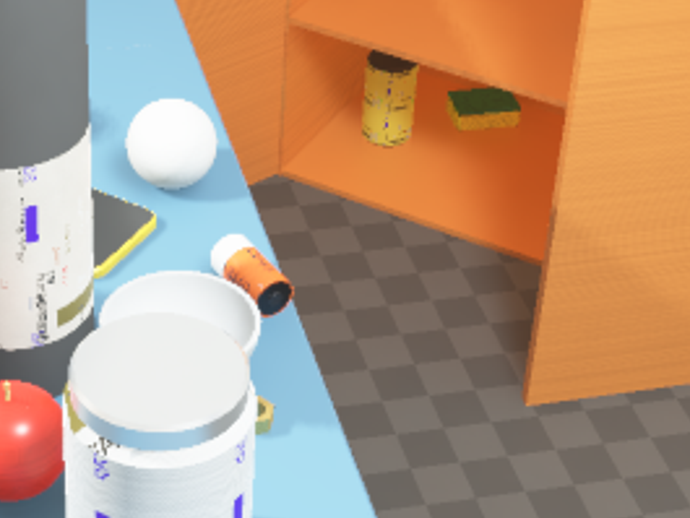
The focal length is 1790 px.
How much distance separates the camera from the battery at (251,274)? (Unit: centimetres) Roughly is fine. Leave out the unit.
103
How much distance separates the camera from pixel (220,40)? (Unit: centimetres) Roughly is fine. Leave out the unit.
213
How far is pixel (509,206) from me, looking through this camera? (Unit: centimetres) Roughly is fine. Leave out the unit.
229
